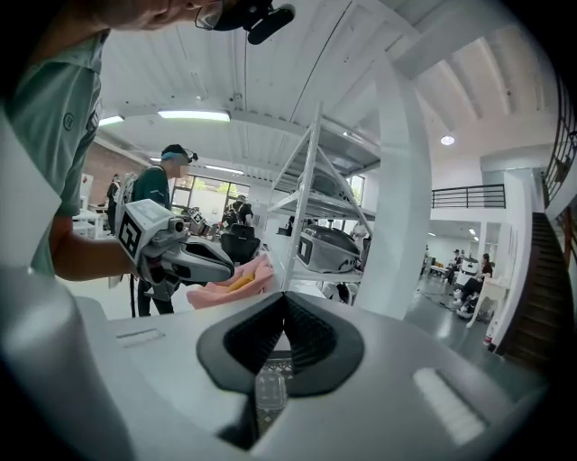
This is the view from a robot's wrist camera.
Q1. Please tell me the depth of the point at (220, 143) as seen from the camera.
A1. 3.10 m

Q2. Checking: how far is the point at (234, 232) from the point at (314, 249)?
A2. 1.36 m

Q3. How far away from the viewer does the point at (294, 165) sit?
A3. 1.41 m

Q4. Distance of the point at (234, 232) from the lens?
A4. 1.83 m

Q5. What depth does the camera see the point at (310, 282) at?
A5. 1.71 m

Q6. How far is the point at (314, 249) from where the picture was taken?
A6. 0.82 m

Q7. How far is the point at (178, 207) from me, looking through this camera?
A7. 5.24 m

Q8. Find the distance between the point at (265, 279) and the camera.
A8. 1.10 m

